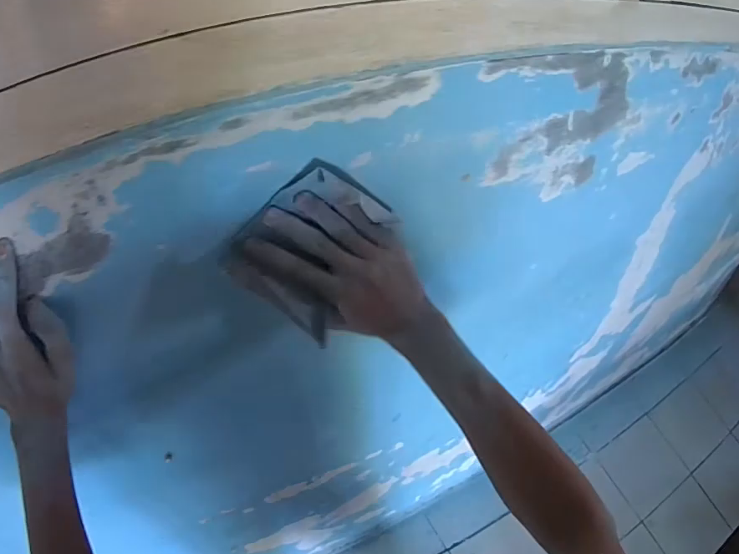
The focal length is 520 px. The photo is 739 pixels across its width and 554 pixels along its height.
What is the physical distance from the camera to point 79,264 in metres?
0.29

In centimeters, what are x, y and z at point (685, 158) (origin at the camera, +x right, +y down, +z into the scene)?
(47.6, -17.8, 65.7)

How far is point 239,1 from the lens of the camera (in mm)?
231

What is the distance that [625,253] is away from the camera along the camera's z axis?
79.2 cm

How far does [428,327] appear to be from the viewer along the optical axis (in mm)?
417

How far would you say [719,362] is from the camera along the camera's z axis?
5.931 feet

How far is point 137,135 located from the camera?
257mm

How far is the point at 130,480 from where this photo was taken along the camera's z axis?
52.1cm

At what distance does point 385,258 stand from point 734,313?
224.6cm

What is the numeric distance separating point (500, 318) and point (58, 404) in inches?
22.32

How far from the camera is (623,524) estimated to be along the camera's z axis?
4.618ft

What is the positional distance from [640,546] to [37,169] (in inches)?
71.85

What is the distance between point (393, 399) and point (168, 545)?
448mm

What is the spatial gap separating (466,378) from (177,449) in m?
0.33

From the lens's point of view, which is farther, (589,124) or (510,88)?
(589,124)

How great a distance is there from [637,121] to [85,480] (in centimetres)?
73.8

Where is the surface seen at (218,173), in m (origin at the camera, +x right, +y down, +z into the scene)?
(-0.094, -0.063, 0.305)

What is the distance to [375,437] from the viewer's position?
785 mm

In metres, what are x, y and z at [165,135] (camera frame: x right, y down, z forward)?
(-0.115, -0.079, 0.265)
